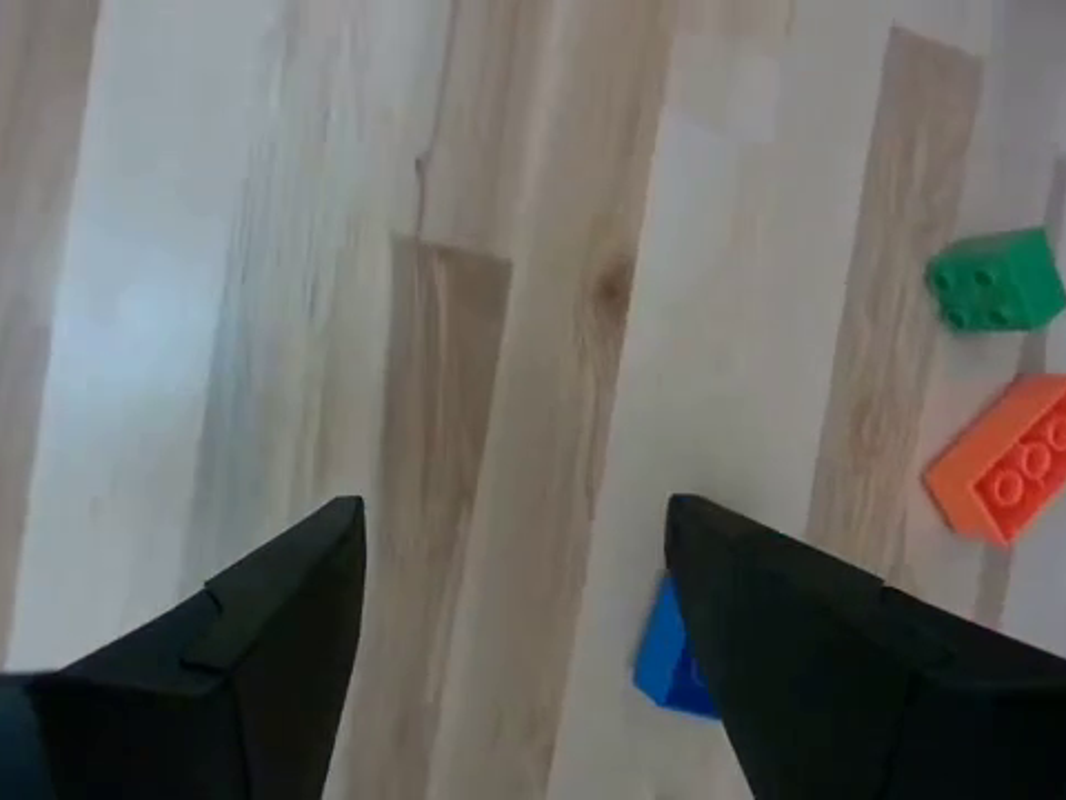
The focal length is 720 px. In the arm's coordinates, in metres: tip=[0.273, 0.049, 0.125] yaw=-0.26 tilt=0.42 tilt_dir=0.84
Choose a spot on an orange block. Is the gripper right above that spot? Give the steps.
Orange block: pixel (1016, 456)
Where the gripper would land: (407, 476)
Offset right in the image: about 0.226 m
Offset up in the image: about 0.004 m
Image right, in the arm's axes = (cos(yaw), sin(yaw)) = (cos(-0.26), sin(-0.26)) = (0.966, -0.257)
Image up, in the arm's axes = (-sin(yaw), cos(yaw)) = (0.257, 0.966)
Move = offset right * image right + offset up * image up = 0.226 * (0.966, -0.257) + 0.004 * (0.257, 0.966) = (0.219, -0.054) m
New position = tip + move = (0.273, 0.049) + (0.219, -0.054) = (0.492, -0.005) m
Distance to move = sqrt(0.219^2 + (-0.054)^2) = 0.226 m
Lined up (within 0.02 m)? 0.226 >= 0.02, so no
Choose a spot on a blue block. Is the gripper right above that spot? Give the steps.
Blue block: pixel (667, 667)
Where the gripper would land: (407, 476)
Offset right in the image: about 0.085 m
Offset up in the image: about -0.063 m
Image right, in the arm's axes = (cos(yaw), sin(yaw)) = (cos(-0.26), sin(-0.26)) = (0.966, -0.257)
Image up, in the arm's axes = (-sin(yaw), cos(yaw)) = (0.257, 0.966)
Move = offset right * image right + offset up * image up = 0.085 * (0.966, -0.257) + (-0.063) * (0.257, 0.966) = (0.066, -0.083) m
New position = tip + move = (0.273, 0.049) + (0.066, -0.083) = (0.339, -0.034) m
Distance to move = sqrt(0.066^2 + (-0.083)^2) = 0.106 m
Lined up (within 0.02 m)? 0.106 >= 0.02, so no
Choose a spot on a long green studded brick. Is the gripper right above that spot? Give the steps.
Long green studded brick: pixel (991, 276)
Where the gripper would land: (407, 476)
Offset right in the image: about 0.204 m
Offset up in the image: about 0.068 m
Image right, in the arm's axes = (cos(yaw), sin(yaw)) = (cos(-0.26), sin(-0.26)) = (0.966, -0.257)
Image up, in the arm's axes = (-sin(yaw), cos(yaw)) = (0.257, 0.966)
Move = offset right * image right + offset up * image up = 0.204 * (0.966, -0.257) + 0.068 * (0.257, 0.966) = (0.215, 0.013) m
New position = tip + move = (0.273, 0.049) + (0.215, 0.013) = (0.488, 0.062) m
Distance to move = sqrt(0.215^2 + 0.013^2) = 0.215 m
Lined up (within 0.02 m)? 0.215 >= 0.02, so no
